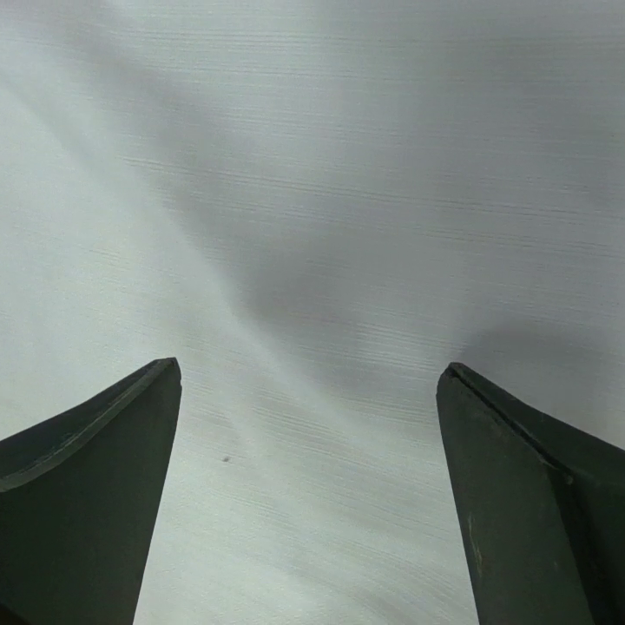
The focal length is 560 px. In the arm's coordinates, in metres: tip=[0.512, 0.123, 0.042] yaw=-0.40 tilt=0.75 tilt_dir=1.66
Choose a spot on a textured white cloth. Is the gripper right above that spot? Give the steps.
Textured white cloth: at (320, 196)
Spot straight below the gripper: (333, 354)
Error right in the picture ≈ -0.003 m
Error up in the picture ≈ 0.045 m
Picture right, in the arm's axes = (cos(yaw), sin(yaw)) = (cos(-0.40), sin(-0.40)) = (0.921, -0.389)
Picture up, in the arm's axes = (-sin(yaw), cos(yaw)) = (0.389, 0.921)
Move = error right * picture right + error up * picture up = -0.003 * (0.921, -0.389) + 0.045 * (0.389, 0.921) = (0.015, 0.043) m
Target = tip + move = (0.512, 0.123) + (0.015, 0.043) = (0.527, 0.166) m
Distance to move = sqrt(0.015^2 + 0.043^2) = 0.046 m
Lined up (within 0.02 m)? 0.046 >= 0.02, so no
